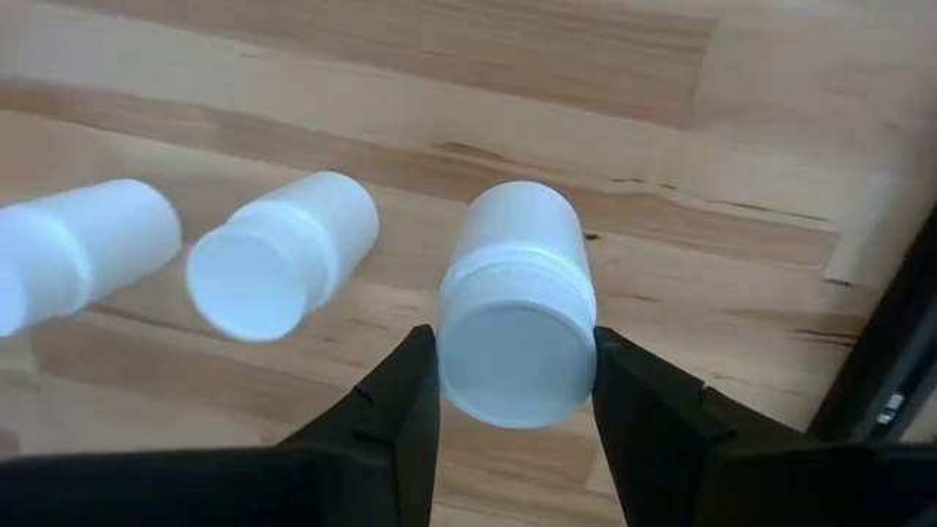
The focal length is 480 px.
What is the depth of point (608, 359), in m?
0.090
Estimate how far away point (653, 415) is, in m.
0.073
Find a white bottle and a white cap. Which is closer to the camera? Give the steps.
White bottle: pixel (516, 346), depth ≈ 9.8 cm
White cap: pixel (274, 262), depth ≈ 13.0 cm
Compare the depths: 9.8 < 13.0
Answer: white bottle
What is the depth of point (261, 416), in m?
0.241
